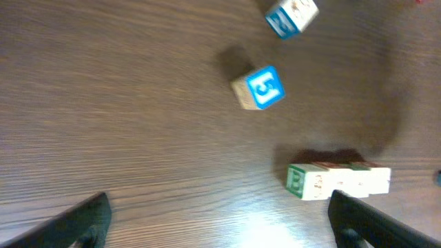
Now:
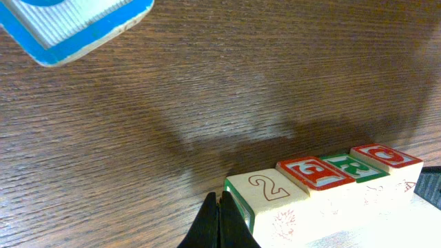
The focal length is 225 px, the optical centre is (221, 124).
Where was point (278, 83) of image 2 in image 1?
[313, 123]
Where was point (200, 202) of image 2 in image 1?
[278, 176]
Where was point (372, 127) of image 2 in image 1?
[363, 152]
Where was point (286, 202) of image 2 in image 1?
[320, 171]
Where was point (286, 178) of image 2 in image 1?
[317, 166]
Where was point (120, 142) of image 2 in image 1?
[253, 141]
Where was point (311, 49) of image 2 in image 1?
[326, 110]
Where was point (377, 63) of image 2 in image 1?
[360, 118]
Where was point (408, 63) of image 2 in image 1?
[378, 119]
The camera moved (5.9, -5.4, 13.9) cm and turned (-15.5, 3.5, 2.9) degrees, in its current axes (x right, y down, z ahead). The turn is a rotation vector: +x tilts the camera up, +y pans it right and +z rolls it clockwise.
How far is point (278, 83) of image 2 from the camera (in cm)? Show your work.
Same point in image 1: (313, 123)
Lens distortion: small
With the camera's turn undone = (313, 123) rotated by (15.5, -3.5, -2.9) degrees = (299, 57)
Shift in y = 57 - 83 = -26 px
Pixels from centre = 57 - 124 = -67 px
Depth = (focal length * move down - pixels from centre * move ahead) / shift = (225 * (-5.4) - (-67) * 13.9) / (-26) = (-1215 - (-931.3)) / (-26) = -283.7 / (-26) = 10.9 cm
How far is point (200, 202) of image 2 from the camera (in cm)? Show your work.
Same point in image 1: (278, 176)
Lens distortion: small
With the camera's turn undone = (278, 176) rotated by (15.5, -3.5, -2.9) degrees = (263, 111)
Shift in y = 111 - 202 = -91 px
Pixels from centre = 111 - 124 = -13 px
Depth = (focal length * move down - pixels from centre * move ahead) / shift = (225 * (-5.4) - (-13) * 13.9) / (-91) = (-1215 - (-180.7)) / (-91) = -1034.3 / (-91) = 11.4 cm
